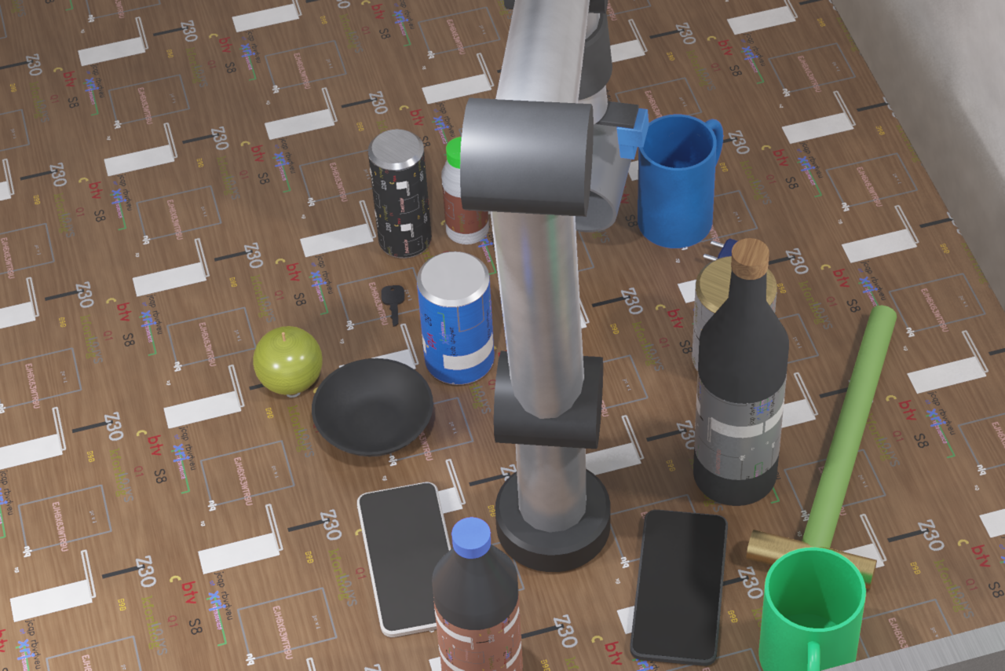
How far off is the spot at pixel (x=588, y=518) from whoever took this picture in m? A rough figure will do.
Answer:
2.0 m
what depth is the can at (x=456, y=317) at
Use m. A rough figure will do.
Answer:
2.1 m
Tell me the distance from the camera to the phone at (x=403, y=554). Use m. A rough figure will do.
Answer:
2.0 m
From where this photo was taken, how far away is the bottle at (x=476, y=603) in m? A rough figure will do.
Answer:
1.8 m
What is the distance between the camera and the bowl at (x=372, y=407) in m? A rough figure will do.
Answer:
2.2 m
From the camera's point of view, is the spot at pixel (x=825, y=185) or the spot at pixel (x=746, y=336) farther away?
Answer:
the spot at pixel (x=825, y=185)
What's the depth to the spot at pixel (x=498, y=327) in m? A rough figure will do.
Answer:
2.2 m
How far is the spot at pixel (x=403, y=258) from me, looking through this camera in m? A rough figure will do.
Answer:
2.3 m
